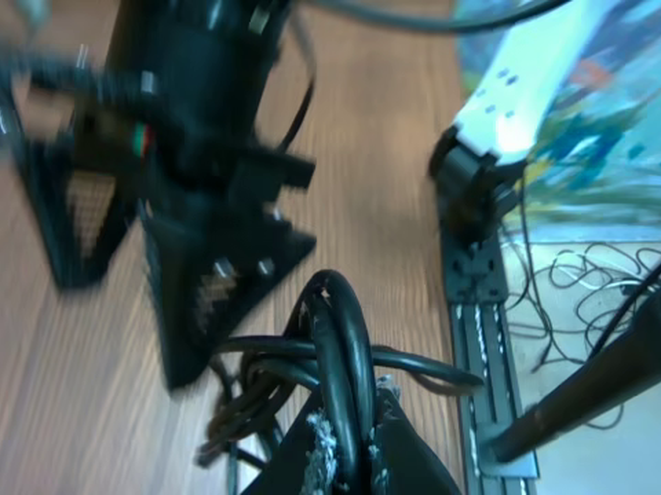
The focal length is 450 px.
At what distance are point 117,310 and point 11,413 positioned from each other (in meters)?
0.141

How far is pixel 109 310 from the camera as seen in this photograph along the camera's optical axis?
545 mm

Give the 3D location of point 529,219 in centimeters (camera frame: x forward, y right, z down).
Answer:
(143.6, 65.9, -9.3)

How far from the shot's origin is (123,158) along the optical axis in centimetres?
15.3

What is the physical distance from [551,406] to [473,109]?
256 mm

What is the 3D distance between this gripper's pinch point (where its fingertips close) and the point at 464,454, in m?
0.374

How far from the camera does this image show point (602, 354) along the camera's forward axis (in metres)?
0.203

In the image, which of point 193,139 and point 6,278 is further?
point 6,278

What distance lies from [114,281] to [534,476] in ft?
1.674

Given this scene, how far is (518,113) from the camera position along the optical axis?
0.365 meters

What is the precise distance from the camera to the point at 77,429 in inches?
18.56

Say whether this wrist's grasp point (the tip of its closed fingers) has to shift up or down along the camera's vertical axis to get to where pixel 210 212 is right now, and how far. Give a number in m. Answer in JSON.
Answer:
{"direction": "up", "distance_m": 0.045}

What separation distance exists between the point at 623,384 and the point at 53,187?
26.1 cm

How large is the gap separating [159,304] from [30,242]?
56.7 cm

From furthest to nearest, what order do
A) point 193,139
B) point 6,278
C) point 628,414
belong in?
point 628,414
point 6,278
point 193,139

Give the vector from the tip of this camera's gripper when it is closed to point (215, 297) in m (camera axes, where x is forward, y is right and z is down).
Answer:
(0.081, -0.050, -0.014)

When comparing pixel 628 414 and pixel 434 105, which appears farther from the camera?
pixel 628 414

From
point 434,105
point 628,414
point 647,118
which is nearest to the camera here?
point 434,105

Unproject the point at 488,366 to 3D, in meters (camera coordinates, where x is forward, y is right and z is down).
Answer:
(0.446, 0.162, 0.122)

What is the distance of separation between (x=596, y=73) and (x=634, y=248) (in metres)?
0.805

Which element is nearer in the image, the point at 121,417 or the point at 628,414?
the point at 121,417

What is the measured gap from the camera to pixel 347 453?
76mm

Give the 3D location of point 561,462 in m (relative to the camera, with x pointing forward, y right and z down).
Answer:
(1.191, 0.641, 0.600)

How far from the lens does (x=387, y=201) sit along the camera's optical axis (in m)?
0.600

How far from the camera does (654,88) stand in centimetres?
100.0

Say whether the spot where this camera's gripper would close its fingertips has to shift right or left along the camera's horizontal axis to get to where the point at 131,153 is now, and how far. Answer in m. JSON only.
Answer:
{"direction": "left", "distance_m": 0.071}

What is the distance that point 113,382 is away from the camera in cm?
49.5
